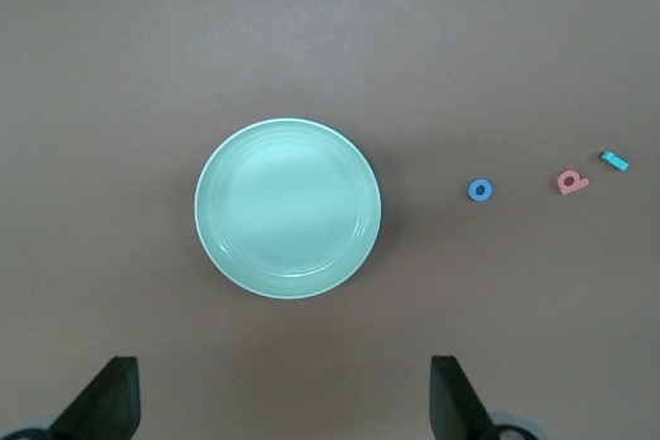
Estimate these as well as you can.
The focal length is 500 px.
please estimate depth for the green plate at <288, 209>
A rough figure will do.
Approx. 545 mm
